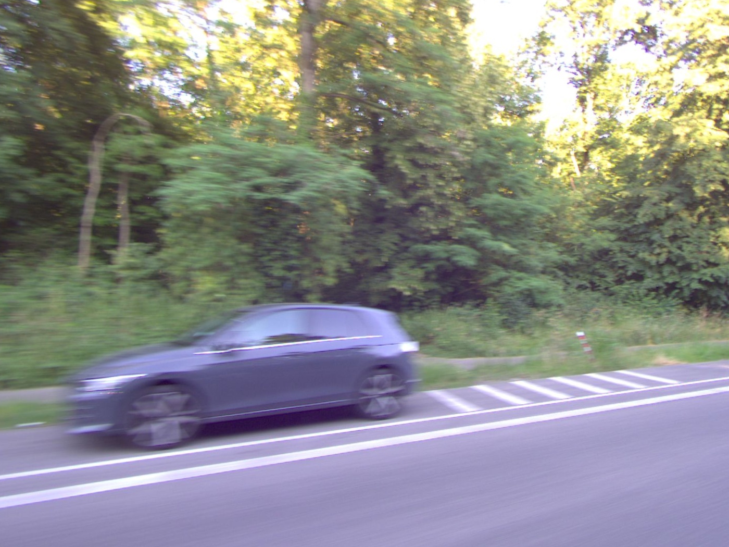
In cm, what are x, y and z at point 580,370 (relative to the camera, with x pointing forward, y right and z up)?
(1013, 435, -186)

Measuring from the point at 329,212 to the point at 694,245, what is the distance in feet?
55.4

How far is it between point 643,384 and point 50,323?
11184mm

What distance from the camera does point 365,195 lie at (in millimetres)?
19832

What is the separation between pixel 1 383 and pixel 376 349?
7.12 m

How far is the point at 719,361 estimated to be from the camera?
11353 millimetres

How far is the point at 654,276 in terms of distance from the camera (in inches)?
892

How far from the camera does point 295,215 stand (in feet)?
47.7

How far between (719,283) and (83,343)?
2453 centimetres

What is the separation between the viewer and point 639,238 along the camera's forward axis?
23078 millimetres

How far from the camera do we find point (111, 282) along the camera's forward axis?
561 inches

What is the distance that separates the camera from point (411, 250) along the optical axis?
60.7ft

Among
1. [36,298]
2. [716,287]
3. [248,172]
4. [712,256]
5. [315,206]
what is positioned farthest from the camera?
[712,256]

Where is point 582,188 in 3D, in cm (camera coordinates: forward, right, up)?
(2416, 1038, 387)

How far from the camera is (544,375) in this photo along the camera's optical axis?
31.3 ft

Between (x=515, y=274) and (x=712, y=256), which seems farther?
(x=712, y=256)

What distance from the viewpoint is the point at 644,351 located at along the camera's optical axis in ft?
43.1

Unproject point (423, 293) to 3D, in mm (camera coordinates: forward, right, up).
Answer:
(18685, 2177, -704)

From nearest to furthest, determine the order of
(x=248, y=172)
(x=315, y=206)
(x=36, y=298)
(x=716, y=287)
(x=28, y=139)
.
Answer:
1. (x=36, y=298)
2. (x=248, y=172)
3. (x=315, y=206)
4. (x=28, y=139)
5. (x=716, y=287)

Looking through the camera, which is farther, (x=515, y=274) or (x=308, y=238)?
(x=515, y=274)

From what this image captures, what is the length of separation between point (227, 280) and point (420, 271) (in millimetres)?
7054

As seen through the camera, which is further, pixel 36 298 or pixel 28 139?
pixel 28 139

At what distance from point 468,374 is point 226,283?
286 inches
